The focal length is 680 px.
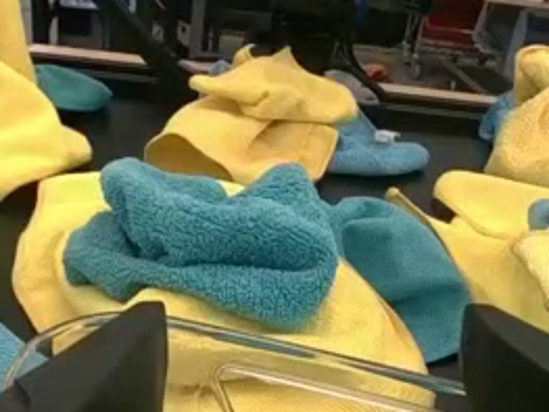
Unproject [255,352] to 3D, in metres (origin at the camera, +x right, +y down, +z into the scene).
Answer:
(-0.008, 0.061, 0.283)

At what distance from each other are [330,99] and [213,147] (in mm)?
166

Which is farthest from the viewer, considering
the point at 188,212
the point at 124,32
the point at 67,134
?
the point at 124,32

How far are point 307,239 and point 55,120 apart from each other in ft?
0.997

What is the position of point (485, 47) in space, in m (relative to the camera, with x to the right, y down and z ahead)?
(1.046, -0.789, 3.399)

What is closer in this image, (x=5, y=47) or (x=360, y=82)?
(x=5, y=47)

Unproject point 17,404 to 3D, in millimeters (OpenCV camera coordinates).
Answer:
(-26, 20, 68)

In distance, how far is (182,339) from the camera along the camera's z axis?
10.85 inches

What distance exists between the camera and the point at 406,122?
742 millimetres

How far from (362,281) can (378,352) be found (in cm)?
4.9

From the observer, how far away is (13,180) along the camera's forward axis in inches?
18.35

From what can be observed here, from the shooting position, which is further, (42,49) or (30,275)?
(42,49)

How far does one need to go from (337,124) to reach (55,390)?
0.577 m

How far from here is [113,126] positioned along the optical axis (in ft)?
2.095

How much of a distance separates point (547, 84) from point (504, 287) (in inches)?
12.95

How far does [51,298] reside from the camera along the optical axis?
34.3 centimetres

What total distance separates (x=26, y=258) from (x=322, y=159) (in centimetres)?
28.2

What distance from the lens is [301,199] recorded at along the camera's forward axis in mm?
319

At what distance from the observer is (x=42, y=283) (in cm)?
35.5

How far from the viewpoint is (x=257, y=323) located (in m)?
0.296

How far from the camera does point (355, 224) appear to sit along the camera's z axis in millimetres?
389

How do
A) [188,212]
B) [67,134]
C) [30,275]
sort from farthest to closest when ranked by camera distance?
[67,134]
[30,275]
[188,212]
